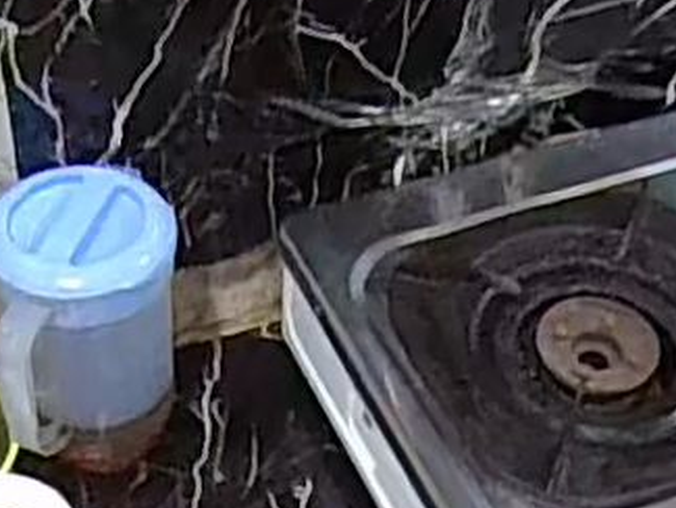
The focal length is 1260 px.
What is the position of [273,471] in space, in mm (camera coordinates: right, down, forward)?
(-42, 141, 815)

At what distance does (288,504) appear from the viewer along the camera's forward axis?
79.8 centimetres

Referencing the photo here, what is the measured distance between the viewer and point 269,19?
0.74 m

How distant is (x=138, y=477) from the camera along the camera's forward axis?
31.89 inches

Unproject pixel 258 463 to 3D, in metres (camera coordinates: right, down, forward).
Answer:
(-0.051, 0.136, 0.818)

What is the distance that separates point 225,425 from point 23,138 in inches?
9.49

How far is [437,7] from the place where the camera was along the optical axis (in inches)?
31.38

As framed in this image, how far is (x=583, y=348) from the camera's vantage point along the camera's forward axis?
746 millimetres

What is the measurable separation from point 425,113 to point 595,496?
0.30m

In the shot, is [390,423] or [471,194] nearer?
[390,423]

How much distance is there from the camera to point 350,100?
813 mm

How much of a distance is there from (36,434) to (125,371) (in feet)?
0.26

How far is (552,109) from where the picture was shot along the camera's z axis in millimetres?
897

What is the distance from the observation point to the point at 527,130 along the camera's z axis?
900mm

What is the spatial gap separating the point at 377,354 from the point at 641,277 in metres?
0.18

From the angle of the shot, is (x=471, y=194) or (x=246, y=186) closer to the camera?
(x=246, y=186)

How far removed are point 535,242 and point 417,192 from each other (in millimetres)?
128

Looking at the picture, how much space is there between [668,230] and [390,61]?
207mm

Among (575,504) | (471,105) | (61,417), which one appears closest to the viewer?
(575,504)

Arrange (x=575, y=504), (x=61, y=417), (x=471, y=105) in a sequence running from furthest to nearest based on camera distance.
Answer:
1. (x=471, y=105)
2. (x=61, y=417)
3. (x=575, y=504)

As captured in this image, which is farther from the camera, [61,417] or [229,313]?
[229,313]

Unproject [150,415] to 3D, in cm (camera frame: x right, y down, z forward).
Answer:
(-12.0, 10.4, 81.3)

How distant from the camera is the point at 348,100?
0.81 meters
